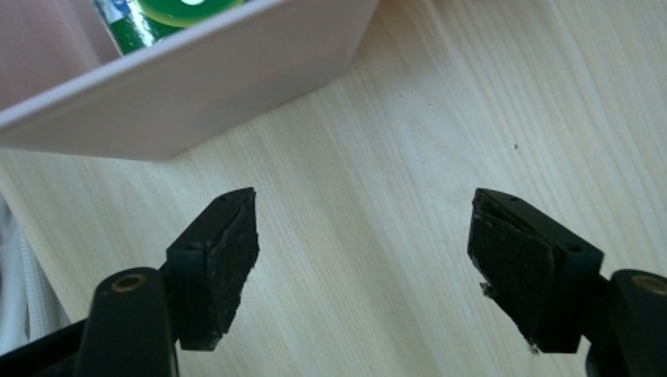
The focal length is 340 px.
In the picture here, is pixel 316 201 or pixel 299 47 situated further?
pixel 316 201

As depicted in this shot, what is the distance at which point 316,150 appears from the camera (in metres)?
0.213

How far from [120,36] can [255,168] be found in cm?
9.9

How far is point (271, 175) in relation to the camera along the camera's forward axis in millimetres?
211

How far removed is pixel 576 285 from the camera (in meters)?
0.066

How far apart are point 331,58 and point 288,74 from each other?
2.3 centimetres

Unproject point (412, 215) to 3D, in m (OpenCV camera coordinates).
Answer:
(0.051, 0.018, 0.219)

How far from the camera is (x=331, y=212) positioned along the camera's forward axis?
215mm

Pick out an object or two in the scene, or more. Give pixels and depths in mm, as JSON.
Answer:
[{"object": "tin", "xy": [158, 16], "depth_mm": 129}, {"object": "box wall", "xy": [181, 87], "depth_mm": 107}]

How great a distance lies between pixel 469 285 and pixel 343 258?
0.085 m

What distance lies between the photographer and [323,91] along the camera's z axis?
0.213 m

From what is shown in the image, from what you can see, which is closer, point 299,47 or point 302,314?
point 299,47

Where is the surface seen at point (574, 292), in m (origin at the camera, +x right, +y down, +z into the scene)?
(0.048, 0.021, 0.067)

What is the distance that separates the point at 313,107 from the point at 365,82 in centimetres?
3.6

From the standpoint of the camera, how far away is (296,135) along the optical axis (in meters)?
0.212

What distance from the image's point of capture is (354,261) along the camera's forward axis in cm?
21.7

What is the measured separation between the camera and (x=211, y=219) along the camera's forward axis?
0.265 feet

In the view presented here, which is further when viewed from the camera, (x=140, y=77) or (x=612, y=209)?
(x=612, y=209)
